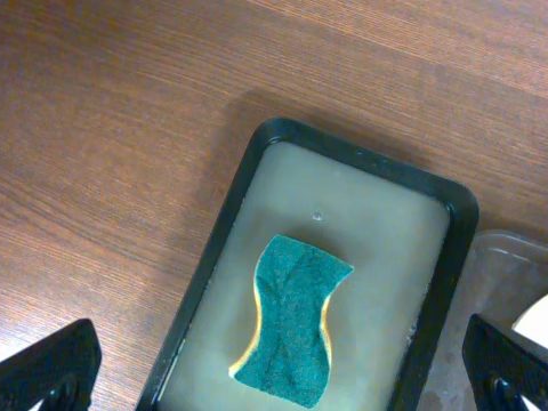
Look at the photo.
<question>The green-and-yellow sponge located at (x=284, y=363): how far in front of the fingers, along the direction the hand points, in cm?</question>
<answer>Close to 12.5 centimetres.</answer>
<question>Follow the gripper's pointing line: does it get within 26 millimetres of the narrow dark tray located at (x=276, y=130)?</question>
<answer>Yes.</answer>
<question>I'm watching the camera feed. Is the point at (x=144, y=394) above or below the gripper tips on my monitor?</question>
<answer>The point at (x=144, y=394) appears below the gripper tips in the picture.</answer>
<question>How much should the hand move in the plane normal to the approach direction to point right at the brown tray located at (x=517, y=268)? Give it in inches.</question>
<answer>Move 7.9 inches right and 4.5 inches down.</answer>
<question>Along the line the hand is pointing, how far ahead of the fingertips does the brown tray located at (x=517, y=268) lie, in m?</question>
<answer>Around 0.190 metres forward.</answer>
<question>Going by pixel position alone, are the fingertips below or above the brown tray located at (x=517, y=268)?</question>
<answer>The fingertips appear below the brown tray located at (x=517, y=268) in the frame.</answer>
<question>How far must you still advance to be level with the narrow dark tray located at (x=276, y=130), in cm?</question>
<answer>24.4 centimetres more.</answer>
